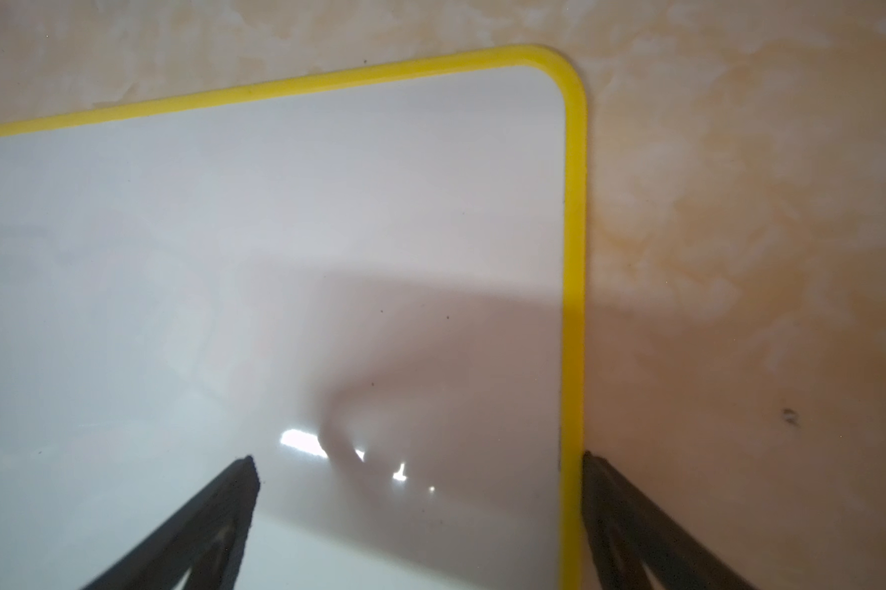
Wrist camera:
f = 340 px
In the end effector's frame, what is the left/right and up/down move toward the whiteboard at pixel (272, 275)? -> left 5.3cm, then up 3.7cm
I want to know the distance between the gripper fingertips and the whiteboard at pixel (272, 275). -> approx 8.4cm
